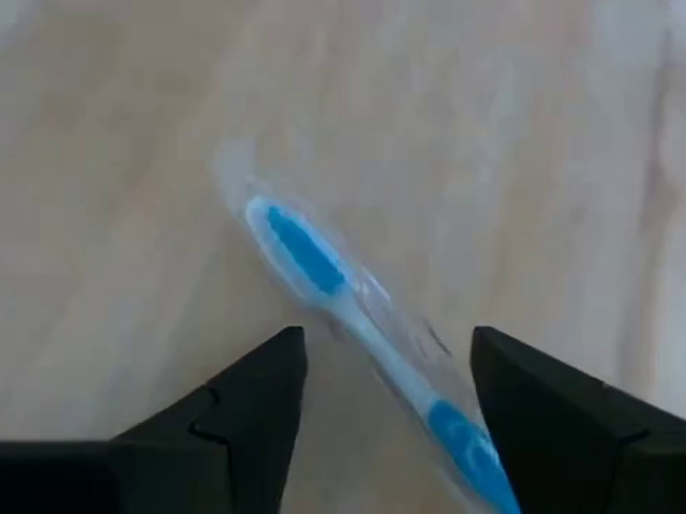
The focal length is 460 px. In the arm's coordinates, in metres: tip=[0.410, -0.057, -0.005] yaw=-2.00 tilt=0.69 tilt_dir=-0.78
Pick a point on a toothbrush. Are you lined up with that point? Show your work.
Toothbrush: pixel (310, 266)
Spot straight below the gripper: (381, 343)
Offset right in the image ~ -0.018 m
Offset up in the image ~ 0.017 m
Image right, in the arm's axes = (cos(yaw), sin(yaw)) = (cos(-2.00), sin(-2.00)) = (-0.416, -0.909)
Image up, in the arm's axes = (-sin(yaw), cos(yaw)) = (0.909, -0.416)
Move = offset right * image right + offset up * image up = -0.018 * (-0.416, -0.909) + 0.017 * (0.909, -0.416) = (0.023, 0.009) m
Goal = tip + move = (0.410, -0.057) + (0.023, 0.009) = (0.433, -0.048) m
Length of the move = sqrt(0.023**2 + 0.009**2) = 0.025 m
Lined up (within 0.02 m)? 0.025 >= 0.02, so no
